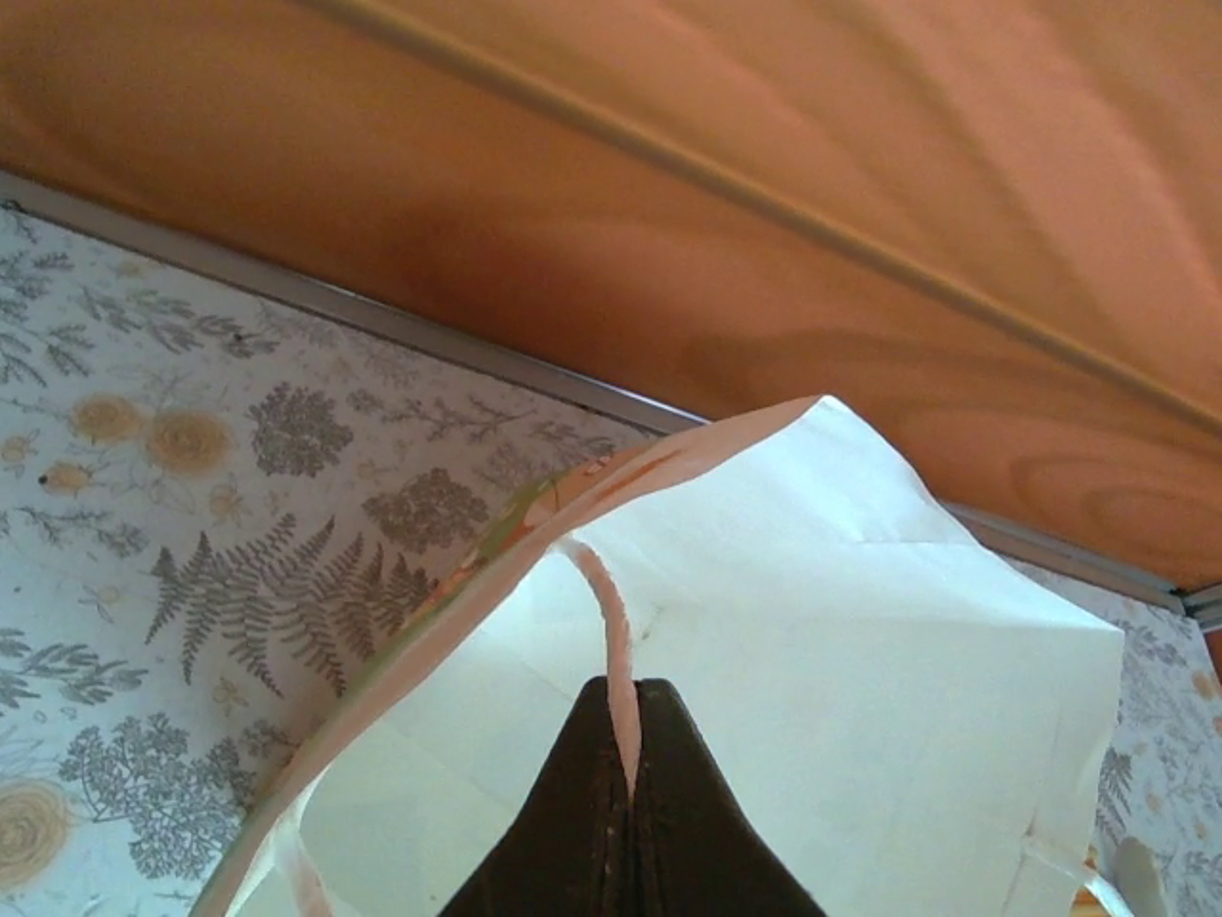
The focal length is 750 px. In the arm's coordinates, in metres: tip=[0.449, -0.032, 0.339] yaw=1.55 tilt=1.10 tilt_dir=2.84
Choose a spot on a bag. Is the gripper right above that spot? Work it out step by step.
Bag: pixel (948, 797)
Spot straight below the gripper: (295, 866)
Offset right in the picture ≈ 0.131 m
Offset up in the picture ≈ 0.006 m
Picture right, in the arm's axes = (cos(yaw), sin(yaw)) = (cos(1.55), sin(1.55)) = (0.021, 1.000)
Picture up, in the arm's axes = (-sin(yaw), cos(yaw)) = (-1.000, 0.021)
Move = offset right × picture right + offset up × picture up = 0.131 × (0.021, 1.000) + 0.006 × (-1.000, 0.021) = (-0.003, 0.131) m
Target = tip + move = (0.449, -0.032) + (-0.003, 0.131) = (0.446, 0.099) m
Distance to move = √((-0.003)² + 0.131²) = 0.131 m
Lined up (within 0.02 m)? 0.131 ≥ 0.02, so no
